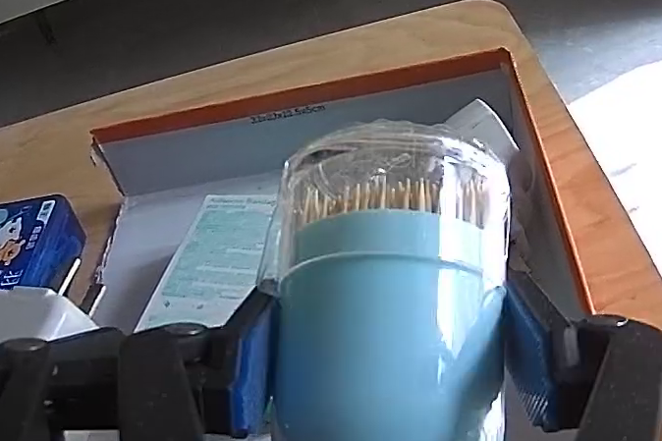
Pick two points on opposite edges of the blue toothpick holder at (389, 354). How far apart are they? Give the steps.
Actual span ≈ 3.8 cm
Opposite edges: (278, 300), (502, 307)
Apparent span = √((502 − 278)² + (307 − 300)²) = 224 px
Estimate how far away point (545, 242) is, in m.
0.28
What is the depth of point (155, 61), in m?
1.35
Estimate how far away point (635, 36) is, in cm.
110.1
